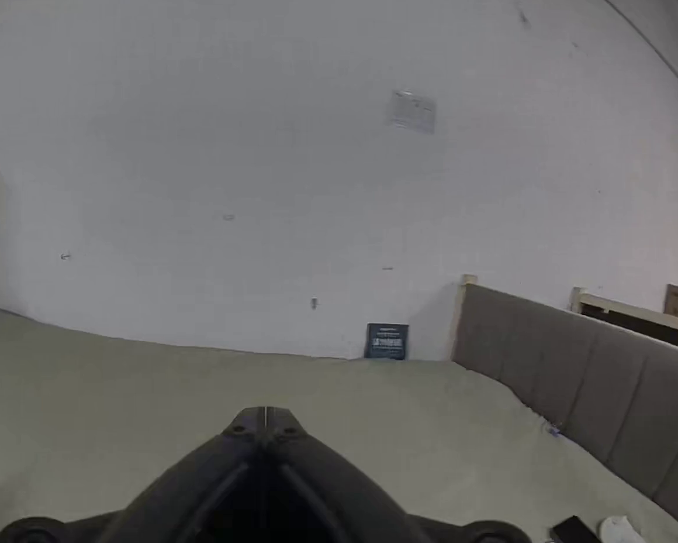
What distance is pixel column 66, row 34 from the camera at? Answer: Approximately 835mm.
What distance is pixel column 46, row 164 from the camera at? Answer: Approximately 903mm.
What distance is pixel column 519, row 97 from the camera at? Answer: Approximately 1359mm.
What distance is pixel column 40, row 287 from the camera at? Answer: Approximately 946mm.
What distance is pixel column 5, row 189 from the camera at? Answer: Approximately 857mm.
